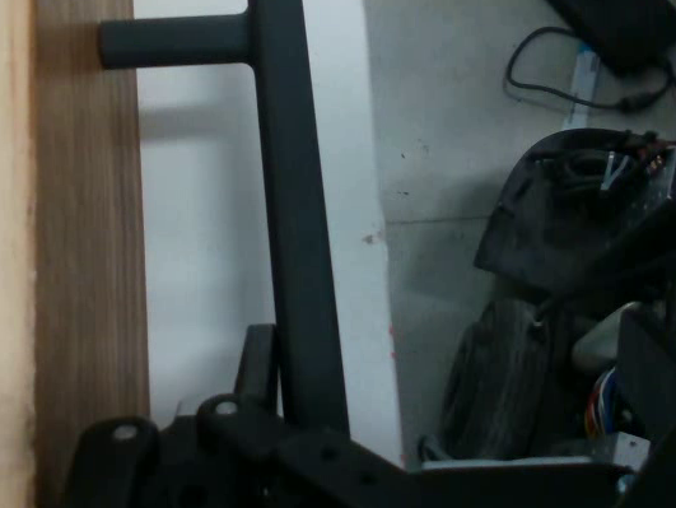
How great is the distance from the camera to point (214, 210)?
0.261m

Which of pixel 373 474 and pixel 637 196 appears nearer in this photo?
pixel 373 474

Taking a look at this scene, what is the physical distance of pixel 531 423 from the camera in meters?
0.641

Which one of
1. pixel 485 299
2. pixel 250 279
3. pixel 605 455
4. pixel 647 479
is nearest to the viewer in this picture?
pixel 647 479

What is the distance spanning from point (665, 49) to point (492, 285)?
364mm

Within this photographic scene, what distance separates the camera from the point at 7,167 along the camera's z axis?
0.116 m

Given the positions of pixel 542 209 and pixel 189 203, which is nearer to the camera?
pixel 189 203

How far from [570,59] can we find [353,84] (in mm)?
717

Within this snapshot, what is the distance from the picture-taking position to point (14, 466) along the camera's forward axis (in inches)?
4.32

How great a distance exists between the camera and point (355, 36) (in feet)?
0.934

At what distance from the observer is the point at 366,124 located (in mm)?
275

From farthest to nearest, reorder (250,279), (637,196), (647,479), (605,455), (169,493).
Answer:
(637,196) > (605,455) > (250,279) > (169,493) > (647,479)

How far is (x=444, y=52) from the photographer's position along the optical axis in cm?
91.6

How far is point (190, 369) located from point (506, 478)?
5.80 inches

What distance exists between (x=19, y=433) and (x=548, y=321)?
59.8 centimetres

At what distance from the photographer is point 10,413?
0.111 metres

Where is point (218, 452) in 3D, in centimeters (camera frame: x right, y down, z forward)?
(-2.0, 3.3, 13.0)

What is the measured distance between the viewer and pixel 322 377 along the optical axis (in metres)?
0.159

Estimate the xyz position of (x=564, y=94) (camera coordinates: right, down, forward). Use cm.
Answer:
(26.3, -18.6, 90.8)

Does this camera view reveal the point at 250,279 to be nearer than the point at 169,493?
No

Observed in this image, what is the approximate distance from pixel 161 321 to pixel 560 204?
540 mm

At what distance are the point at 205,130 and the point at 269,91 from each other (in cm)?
9.6

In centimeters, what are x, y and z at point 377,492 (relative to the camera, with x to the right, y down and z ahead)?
(0.5, 3.2, 10.4)
